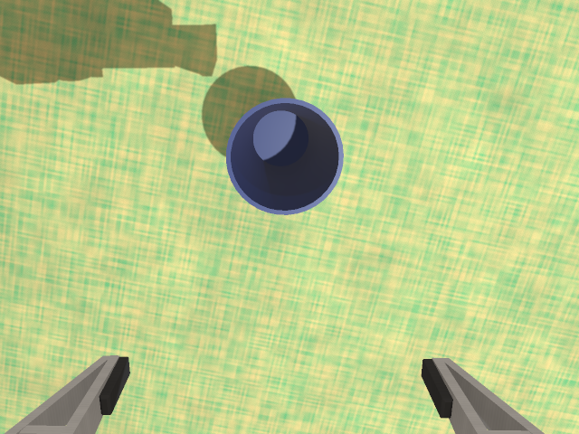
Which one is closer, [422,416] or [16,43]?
[16,43]

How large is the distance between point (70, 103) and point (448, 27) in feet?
1.019

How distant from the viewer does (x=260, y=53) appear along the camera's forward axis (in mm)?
414

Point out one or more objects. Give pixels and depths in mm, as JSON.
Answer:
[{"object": "cup", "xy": [284, 156], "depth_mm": 432}]

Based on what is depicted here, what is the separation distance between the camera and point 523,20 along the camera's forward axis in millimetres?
416

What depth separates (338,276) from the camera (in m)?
0.466

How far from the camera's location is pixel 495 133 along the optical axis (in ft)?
1.438

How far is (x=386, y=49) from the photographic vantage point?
1.368 feet

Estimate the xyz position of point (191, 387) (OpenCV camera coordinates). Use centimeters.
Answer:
(-9.4, 16.3, 49.1)

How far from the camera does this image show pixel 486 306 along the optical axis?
480mm

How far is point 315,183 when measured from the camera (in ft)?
1.177

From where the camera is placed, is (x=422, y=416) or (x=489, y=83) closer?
(x=489, y=83)

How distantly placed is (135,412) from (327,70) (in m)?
0.366

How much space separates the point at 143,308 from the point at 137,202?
10.0 centimetres

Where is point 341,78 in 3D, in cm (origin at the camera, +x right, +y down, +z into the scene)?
(4.2, -11.2, 42.1)

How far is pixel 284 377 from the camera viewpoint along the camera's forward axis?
0.491 m

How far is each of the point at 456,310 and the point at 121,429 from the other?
34.1 centimetres
